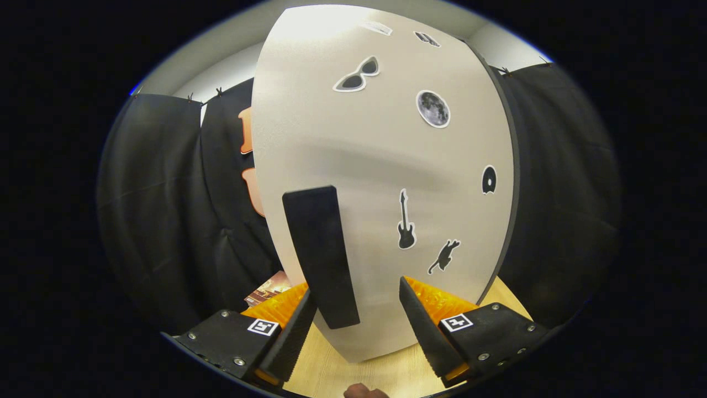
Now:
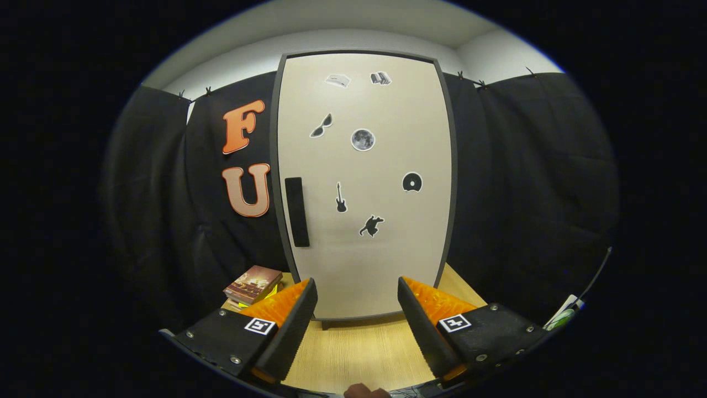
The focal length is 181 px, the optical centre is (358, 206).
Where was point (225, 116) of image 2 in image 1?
[240, 114]
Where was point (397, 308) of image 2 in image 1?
hidden
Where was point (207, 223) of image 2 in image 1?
[230, 227]
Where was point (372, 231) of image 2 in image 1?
[446, 262]
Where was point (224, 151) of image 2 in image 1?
[242, 151]
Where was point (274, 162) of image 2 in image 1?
moved
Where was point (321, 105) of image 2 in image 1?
[349, 55]
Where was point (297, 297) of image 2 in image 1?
on the gripper
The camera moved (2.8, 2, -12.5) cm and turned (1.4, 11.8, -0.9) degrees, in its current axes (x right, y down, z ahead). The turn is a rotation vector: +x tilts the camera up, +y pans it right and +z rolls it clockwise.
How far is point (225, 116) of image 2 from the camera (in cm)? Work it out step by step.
In image 1: (240, 114)
Lens distortion: too large to triangulate
Depth: about 56.0 cm
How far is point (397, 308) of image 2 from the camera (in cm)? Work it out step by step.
In image 1: hidden, so can't triangulate
Depth: about 34.5 cm
